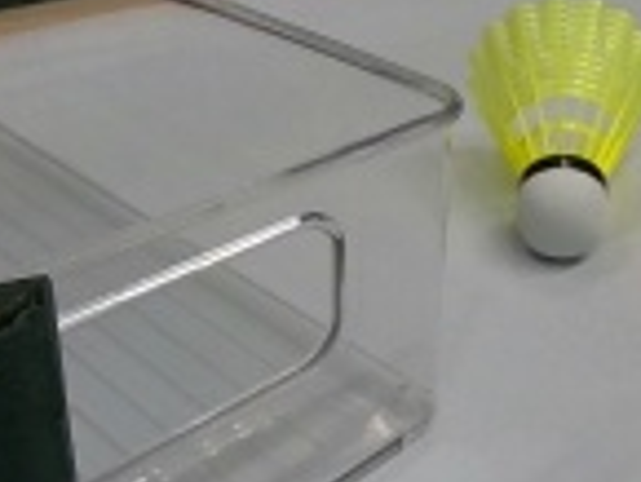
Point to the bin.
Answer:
(245, 174)

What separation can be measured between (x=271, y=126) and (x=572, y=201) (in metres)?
0.090

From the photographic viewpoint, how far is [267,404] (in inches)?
7.33

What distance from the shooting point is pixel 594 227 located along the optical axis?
0.270 m

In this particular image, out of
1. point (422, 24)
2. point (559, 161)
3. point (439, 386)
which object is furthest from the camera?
point (422, 24)

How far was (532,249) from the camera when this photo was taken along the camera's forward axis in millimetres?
276

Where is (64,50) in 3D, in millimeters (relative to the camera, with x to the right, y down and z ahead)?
(-75, -56, 302)

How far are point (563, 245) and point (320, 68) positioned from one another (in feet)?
0.327

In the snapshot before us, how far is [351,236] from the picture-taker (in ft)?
0.568

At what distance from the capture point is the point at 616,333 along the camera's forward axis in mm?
249

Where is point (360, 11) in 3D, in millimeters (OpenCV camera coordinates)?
(21, -110, 466)

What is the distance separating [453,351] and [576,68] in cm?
10.6

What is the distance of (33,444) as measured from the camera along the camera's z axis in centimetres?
8.6

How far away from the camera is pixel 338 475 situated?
0.205 m

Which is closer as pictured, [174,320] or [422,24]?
[174,320]

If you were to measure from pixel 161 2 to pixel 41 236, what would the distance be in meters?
0.082

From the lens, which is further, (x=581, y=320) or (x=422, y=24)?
(x=422, y=24)

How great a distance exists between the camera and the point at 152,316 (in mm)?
238

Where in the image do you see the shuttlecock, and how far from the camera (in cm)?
(563, 117), 28.6 cm
